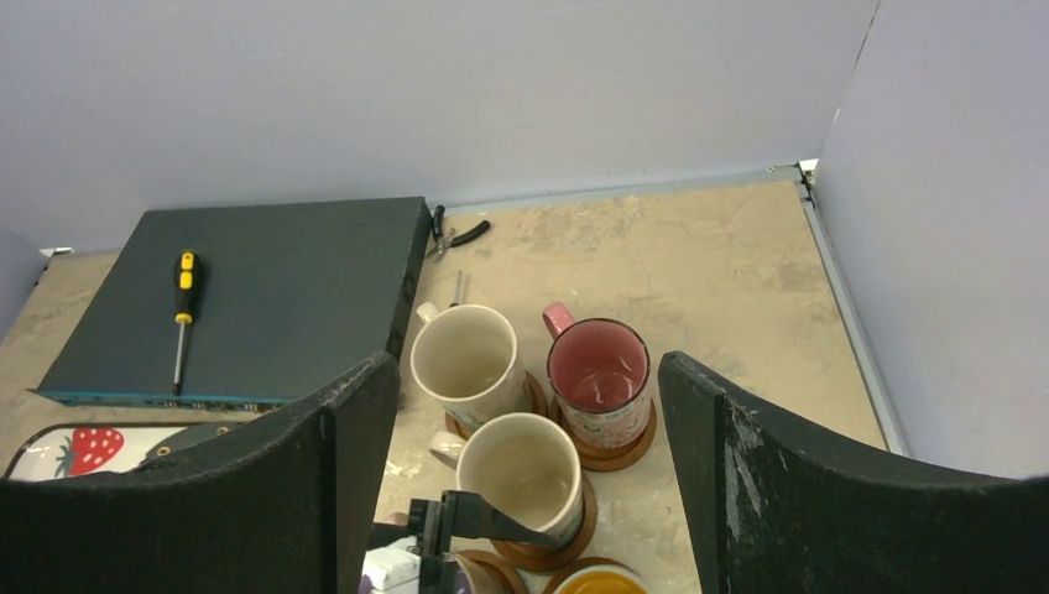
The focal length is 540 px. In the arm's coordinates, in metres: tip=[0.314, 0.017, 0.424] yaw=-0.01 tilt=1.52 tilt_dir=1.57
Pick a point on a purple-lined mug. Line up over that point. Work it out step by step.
Purple-lined mug: pixel (599, 364)
Going straight down, the gripper lands at: (605, 562)
Error right in the picture ≈ 0.006 m
Error up in the picture ≈ 0.170 m
Picture right, in the arm's axes = (cos(yaw), sin(yaw)) = (cos(-0.01), sin(-0.01)) = (1.000, -0.010)
Picture up, in the arm's axes = (-sin(yaw), cos(yaw)) = (0.010, 1.000)
Move = error right * picture right + error up * picture up = 0.006 * (1.000, -0.010) + 0.170 * (0.010, 1.000) = (0.008, 0.170) m
Goal = tip + move = (0.314, 0.017) + (0.008, 0.170) = (0.322, 0.187) m
Distance to move = sqrt(0.008^2 + 0.170^2) = 0.170 m
Lined up before moving (within 0.02 m)? 0.170 >= 0.02, so no
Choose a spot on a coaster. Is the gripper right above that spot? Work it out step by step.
Coaster: pixel (544, 563)
Going straight down, the gripper lands at: (605, 562)
Error right in the picture ≈ -0.061 m
Error up in the picture ≈ 0.020 m
Picture right, in the arm's axes = (cos(yaw), sin(yaw)) = (cos(-0.01), sin(-0.01)) = (1.000, -0.010)
Picture up, in the arm's axes = (-sin(yaw), cos(yaw)) = (0.010, 1.000)
Move = error right * picture right + error up * picture up = -0.061 * (1.000, -0.010) + 0.020 * (0.010, 1.000) = (-0.061, 0.021) m
Goal = tip + move = (0.314, 0.017) + (-0.061, 0.021) = (0.253, 0.038) m
Distance to move = sqrt((-0.061)^2 + 0.021^2) = 0.065 m
Lined up (within 0.02 m)? 0.065 >= 0.02, so no
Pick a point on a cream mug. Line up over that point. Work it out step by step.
Cream mug: pixel (468, 370)
Going straight down, the gripper lands at: (605, 562)
Error right in the picture ≈ -0.122 m
Error up in the picture ≈ 0.182 m
Picture right, in the arm's axes = (cos(yaw), sin(yaw)) = (cos(-0.01), sin(-0.01)) = (1.000, -0.010)
Picture up, in the arm's axes = (-sin(yaw), cos(yaw)) = (0.010, 1.000)
Move = error right * picture right + error up * picture up = -0.122 * (1.000, -0.010) + 0.182 * (0.010, 1.000) = (-0.120, 0.183) m
Goal = tip + move = (0.314, 0.017) + (-0.120, 0.183) = (0.194, 0.200) m
Distance to move = sqrt((-0.120)^2 + 0.183^2) = 0.219 m
Lined up before moving (within 0.02 m)? 0.219 >= 0.02, so no
